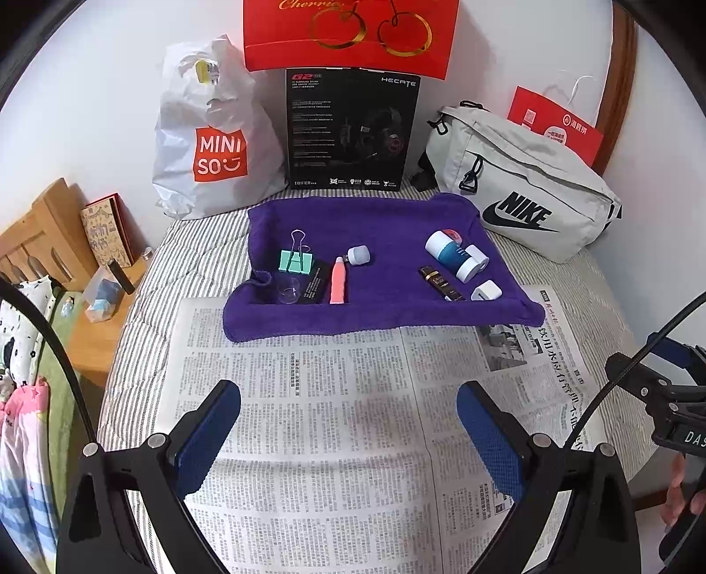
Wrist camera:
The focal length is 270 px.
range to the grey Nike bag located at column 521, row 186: 34.9cm
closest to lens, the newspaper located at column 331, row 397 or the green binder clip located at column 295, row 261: the newspaper
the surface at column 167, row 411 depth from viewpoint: 22.1cm
